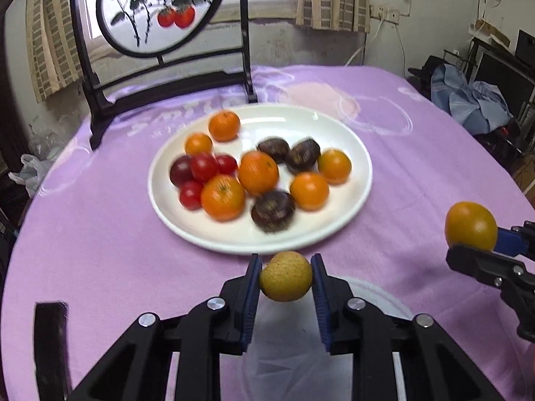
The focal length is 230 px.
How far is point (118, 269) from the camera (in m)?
0.183
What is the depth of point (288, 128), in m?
0.326
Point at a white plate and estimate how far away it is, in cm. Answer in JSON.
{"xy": [327, 120], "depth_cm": 30.6}
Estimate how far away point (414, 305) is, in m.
0.169
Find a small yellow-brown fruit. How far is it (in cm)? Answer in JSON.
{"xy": [286, 276], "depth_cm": 10.4}
